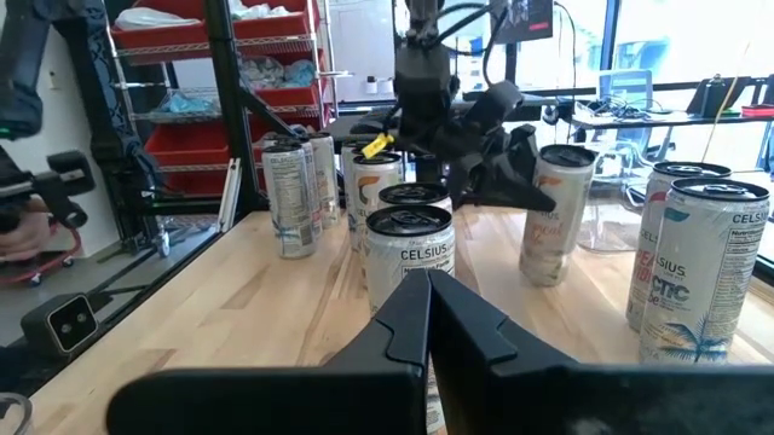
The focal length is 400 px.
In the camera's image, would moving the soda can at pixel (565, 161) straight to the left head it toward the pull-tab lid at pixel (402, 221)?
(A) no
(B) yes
B
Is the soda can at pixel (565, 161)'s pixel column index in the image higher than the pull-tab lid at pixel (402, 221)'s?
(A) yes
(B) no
A
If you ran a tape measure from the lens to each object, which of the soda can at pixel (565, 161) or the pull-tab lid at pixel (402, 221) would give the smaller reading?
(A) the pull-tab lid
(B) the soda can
A
